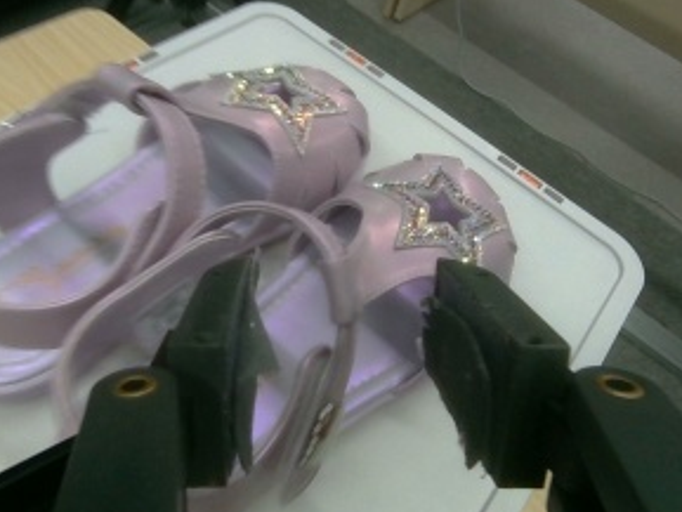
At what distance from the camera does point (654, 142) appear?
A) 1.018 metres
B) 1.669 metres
B)
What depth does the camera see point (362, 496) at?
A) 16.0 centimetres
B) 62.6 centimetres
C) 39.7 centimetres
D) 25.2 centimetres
A)
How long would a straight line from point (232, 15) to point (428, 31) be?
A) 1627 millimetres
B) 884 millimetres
A)
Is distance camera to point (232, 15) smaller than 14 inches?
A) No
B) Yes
B)
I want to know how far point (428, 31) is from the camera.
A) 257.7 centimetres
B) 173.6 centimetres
B)
